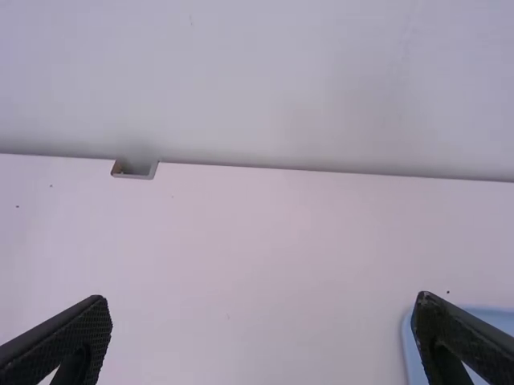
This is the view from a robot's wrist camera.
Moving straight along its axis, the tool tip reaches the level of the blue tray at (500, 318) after 17.6 centimetres.
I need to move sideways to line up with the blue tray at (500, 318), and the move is 26.0 centimetres to the right.
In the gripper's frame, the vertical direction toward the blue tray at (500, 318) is down.
